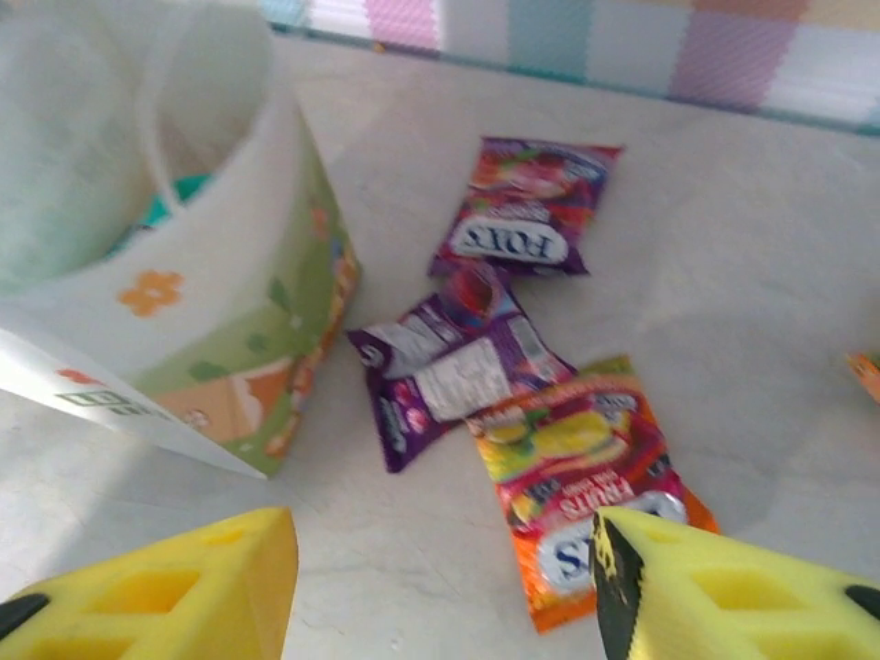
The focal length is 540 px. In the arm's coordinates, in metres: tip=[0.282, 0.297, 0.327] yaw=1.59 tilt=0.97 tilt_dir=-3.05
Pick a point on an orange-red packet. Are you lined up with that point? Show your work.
Orange-red packet: at (585, 481)
Spot straight below the gripper: (496, 607)
Gap right in the picture: about 0.063 m
Gap up in the picture: about 0.072 m
Picture right, in the arm's axes = (cos(yaw), sin(yaw)) = (cos(1.59), sin(1.59)) = (-0.019, 1.000)
Picture up, in the arm's axes = (-sin(yaw), cos(yaw)) = (-1.000, -0.019)
Move = gap right * picture right + gap up * picture up = 0.063 * (-0.019, 1.000) + 0.072 * (-1.000, -0.019) = (-0.073, 0.062) m
Goal = tip + move = (0.282, 0.297) + (-0.073, 0.062) = (0.209, 0.359) m
Length of the move = sqrt((-0.073)^2 + 0.062^2) = 0.096 m
Lined up (within 0.02 m)? 0.096 >= 0.02, so no
